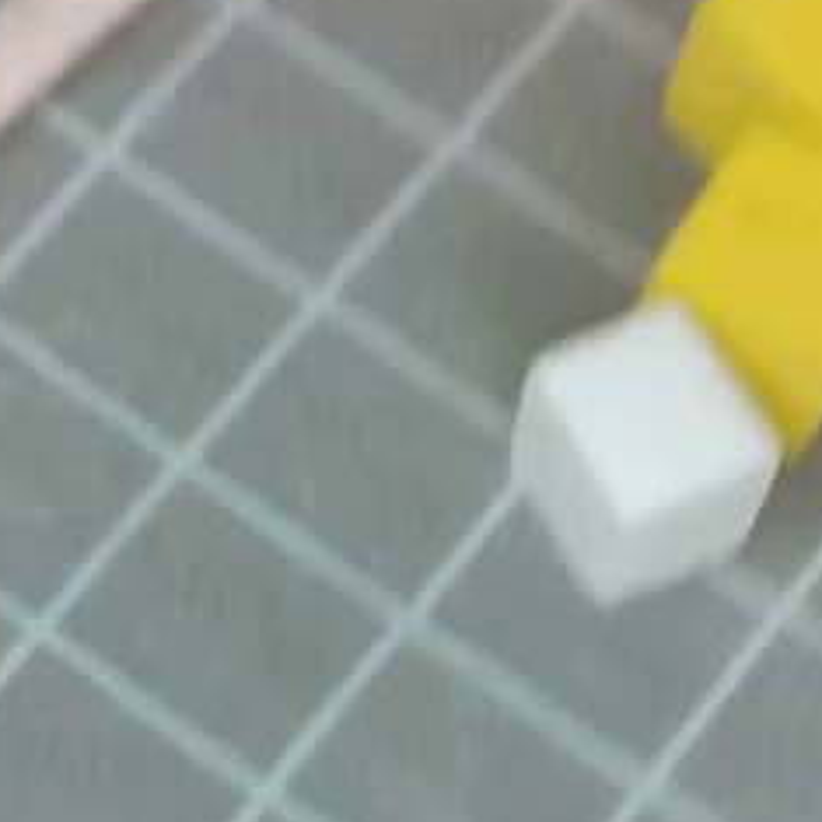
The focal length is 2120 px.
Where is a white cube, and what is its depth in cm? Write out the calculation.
Location: (645, 456)
Opposite edges: (539, 512), (743, 390)
Size in the image = √((743 − 539)² + (512 − 390)²) = 238 px
Real size ≈ 4.1 cm
Distance = focal length × real size / size in the image = 2120 × 4.1 / 238 = 36.5 cm
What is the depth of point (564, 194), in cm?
38.6
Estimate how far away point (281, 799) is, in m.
0.357
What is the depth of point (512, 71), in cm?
39.3
